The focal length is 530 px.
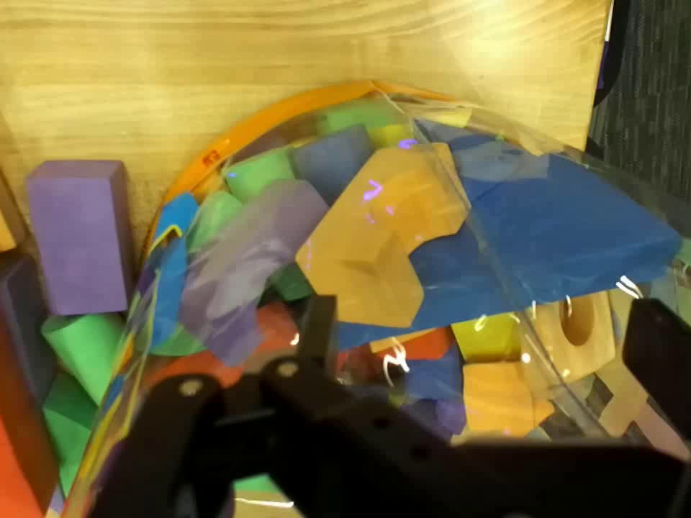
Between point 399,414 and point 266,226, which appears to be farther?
point 266,226

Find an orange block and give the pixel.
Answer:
[376,237]

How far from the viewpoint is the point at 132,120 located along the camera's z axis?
0.291 m

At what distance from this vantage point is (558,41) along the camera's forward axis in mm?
306

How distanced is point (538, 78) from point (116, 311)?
0.283 m

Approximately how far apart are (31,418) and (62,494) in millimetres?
59

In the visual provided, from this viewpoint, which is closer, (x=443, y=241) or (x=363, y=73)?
(x=443, y=241)

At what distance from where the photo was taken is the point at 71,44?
0.272 meters

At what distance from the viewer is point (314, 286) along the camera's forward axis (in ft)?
0.659

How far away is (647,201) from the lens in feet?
0.775

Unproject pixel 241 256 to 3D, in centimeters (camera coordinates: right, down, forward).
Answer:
(-4.1, -0.1, 21.3)

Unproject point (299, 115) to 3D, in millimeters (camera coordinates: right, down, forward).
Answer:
(-23, -74, 276)

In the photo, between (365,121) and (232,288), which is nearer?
(232,288)

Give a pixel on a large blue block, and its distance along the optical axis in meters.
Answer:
(551,223), 0.225 meters

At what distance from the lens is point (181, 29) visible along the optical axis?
27.6 cm

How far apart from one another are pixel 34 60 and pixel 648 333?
295mm

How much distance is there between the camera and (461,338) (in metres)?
0.301

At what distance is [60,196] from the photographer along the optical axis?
0.885 feet

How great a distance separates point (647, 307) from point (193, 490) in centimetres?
12.6
